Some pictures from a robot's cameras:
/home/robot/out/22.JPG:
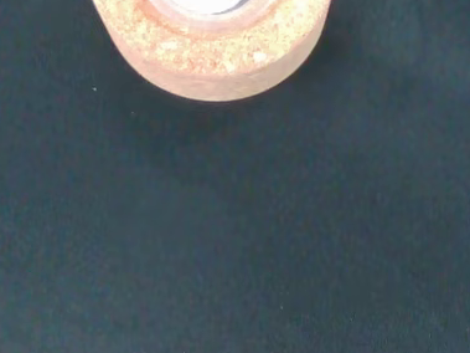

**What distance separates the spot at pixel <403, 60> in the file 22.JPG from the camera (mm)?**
Roughly 261 millimeters

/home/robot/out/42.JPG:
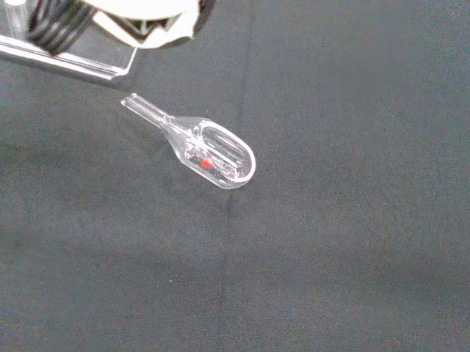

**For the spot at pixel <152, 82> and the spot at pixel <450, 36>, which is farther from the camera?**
The spot at pixel <450, 36>

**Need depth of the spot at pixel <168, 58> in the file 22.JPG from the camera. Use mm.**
Roughly 232 millimeters

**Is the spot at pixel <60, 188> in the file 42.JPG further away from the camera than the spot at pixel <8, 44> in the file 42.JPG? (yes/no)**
No

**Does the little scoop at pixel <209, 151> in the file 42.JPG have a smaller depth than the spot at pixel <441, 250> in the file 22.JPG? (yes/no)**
No

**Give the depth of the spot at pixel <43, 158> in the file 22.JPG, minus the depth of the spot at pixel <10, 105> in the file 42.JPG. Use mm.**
-52 millimeters

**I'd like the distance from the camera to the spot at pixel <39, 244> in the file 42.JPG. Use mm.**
Roughly 258 millimeters

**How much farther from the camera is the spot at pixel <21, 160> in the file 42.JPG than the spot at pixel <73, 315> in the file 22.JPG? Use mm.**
40 millimeters

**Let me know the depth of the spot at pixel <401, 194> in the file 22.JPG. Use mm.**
Roughly 252 millimeters

